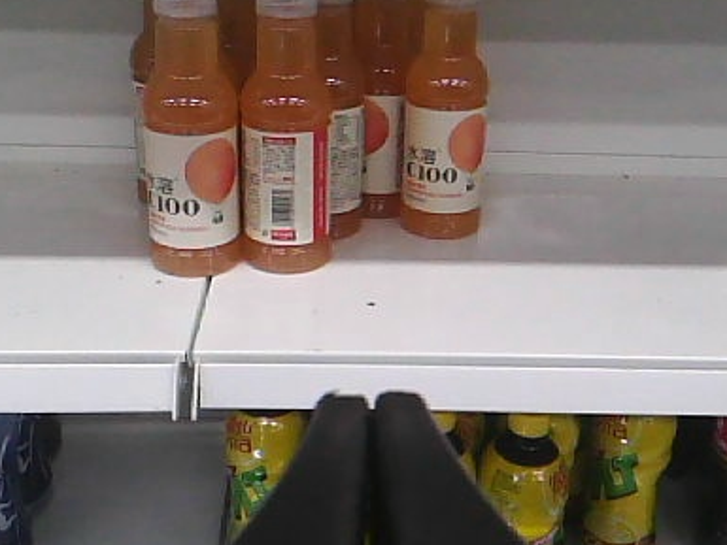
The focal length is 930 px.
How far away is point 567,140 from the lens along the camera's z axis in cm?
87.0

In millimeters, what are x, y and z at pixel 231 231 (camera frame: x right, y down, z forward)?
(-93, -29, 656)

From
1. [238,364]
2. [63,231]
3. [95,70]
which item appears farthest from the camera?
[95,70]

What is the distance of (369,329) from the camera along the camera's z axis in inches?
23.62

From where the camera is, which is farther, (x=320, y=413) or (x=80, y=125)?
(x=80, y=125)

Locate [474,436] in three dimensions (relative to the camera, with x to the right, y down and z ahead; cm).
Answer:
(8.3, 12.3, 70.6)

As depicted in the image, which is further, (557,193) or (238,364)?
(557,193)

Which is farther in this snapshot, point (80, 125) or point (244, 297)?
point (80, 125)

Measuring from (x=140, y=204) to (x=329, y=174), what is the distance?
198 millimetres

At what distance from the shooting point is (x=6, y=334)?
57.6 cm

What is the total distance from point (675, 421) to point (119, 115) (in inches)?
21.57

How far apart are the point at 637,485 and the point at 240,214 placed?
399mm

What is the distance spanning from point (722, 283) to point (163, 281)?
39.7 cm

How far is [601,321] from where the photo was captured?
2.027 ft

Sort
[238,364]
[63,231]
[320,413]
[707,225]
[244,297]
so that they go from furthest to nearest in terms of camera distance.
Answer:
1. [707,225]
2. [63,231]
3. [244,297]
4. [238,364]
5. [320,413]

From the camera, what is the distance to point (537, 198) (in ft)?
2.67

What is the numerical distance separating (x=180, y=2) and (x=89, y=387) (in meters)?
0.24

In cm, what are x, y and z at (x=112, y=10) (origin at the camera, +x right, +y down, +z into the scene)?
(-21.8, -22.8, 80.3)

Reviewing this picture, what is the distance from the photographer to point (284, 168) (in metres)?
0.63

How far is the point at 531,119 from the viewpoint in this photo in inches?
33.91

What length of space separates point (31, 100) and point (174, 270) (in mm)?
285

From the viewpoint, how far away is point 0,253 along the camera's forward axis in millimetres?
678

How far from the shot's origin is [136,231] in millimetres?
724
